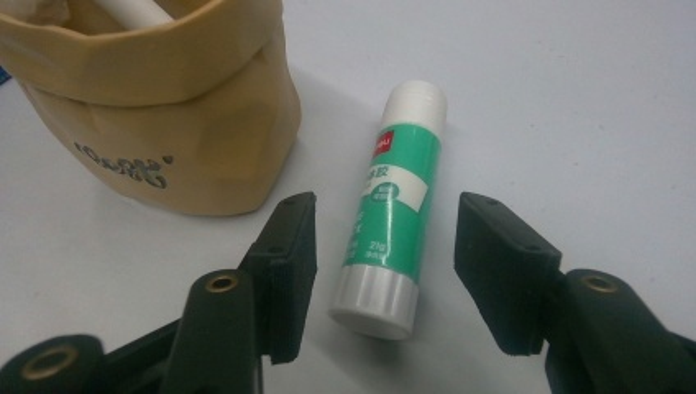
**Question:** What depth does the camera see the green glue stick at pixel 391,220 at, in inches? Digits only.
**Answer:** 4.3

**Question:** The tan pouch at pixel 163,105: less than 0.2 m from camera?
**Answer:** Yes

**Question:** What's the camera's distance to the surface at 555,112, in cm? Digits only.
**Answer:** 16.7

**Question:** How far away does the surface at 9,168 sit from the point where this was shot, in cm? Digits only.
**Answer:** 15.1

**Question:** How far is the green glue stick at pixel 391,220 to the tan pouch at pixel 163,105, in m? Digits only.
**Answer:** 0.070

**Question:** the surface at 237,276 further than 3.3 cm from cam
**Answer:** Yes

